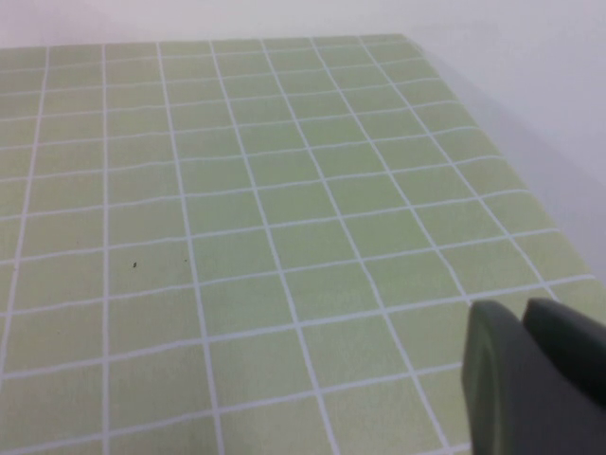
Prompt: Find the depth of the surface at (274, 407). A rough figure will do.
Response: From where the picture was taken, the surface at (274, 407) is about 262 mm away.

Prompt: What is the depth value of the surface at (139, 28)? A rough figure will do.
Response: The surface at (139, 28) is at a depth of 521 mm.

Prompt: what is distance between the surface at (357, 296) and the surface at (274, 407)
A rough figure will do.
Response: From the surface at (357, 296) to the surface at (274, 407) it is 82 mm.

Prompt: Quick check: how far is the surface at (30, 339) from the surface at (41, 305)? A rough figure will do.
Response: The surface at (41, 305) lies at a distance from the surface at (30, 339) of about 22 mm.

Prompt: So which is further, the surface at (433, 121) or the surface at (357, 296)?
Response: Measured from the camera, the farther of the surface at (433, 121) and the surface at (357, 296) is the surface at (433, 121).

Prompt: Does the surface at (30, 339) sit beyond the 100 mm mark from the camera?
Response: Yes

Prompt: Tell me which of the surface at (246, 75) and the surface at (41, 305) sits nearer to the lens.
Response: Of the two, the surface at (246, 75) and the surface at (41, 305), the one nearest the camera is the surface at (41, 305).

